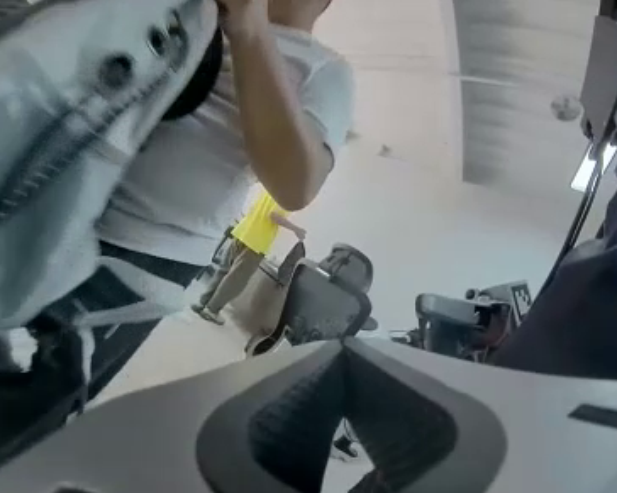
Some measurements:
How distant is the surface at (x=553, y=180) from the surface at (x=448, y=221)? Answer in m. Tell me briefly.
roughly 1.71 m
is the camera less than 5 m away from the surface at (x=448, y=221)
Yes.
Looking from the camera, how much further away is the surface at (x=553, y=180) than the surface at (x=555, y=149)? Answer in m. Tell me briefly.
0.40 m behind.
